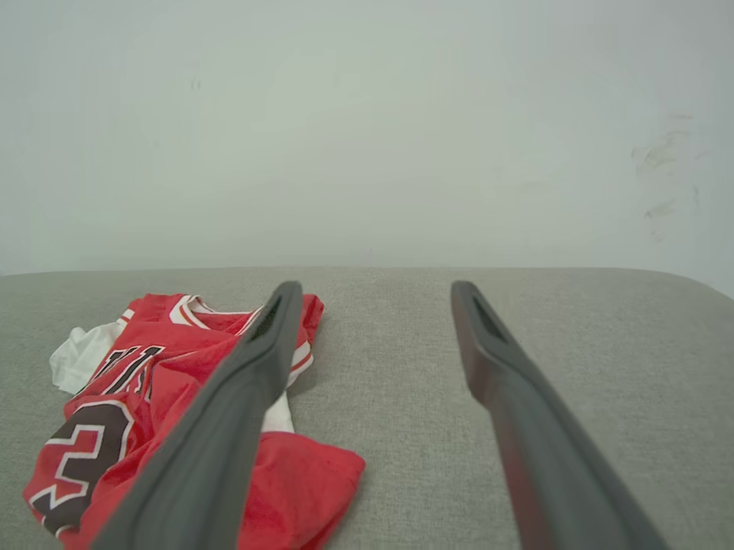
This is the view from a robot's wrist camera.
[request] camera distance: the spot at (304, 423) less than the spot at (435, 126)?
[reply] yep
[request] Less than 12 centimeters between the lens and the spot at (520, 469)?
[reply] yep
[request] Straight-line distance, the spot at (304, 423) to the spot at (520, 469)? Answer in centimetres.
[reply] approx 21.8 centimeters
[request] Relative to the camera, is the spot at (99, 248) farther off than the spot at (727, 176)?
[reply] yep
